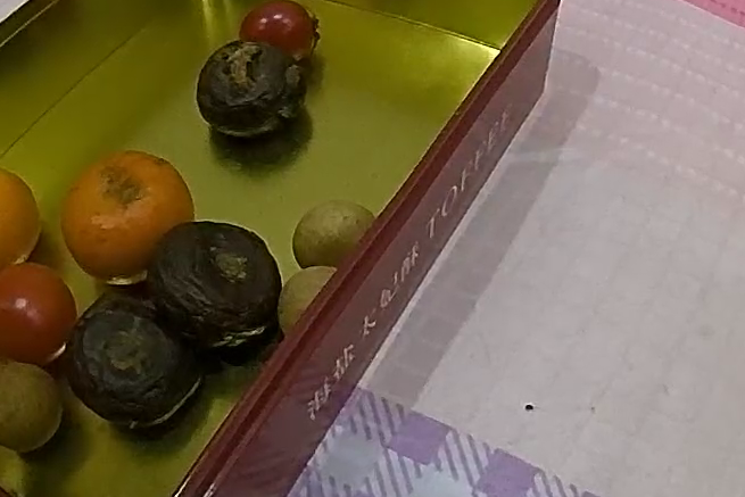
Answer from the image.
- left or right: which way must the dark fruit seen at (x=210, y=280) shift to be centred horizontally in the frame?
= right
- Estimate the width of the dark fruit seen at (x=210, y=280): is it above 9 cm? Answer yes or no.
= no
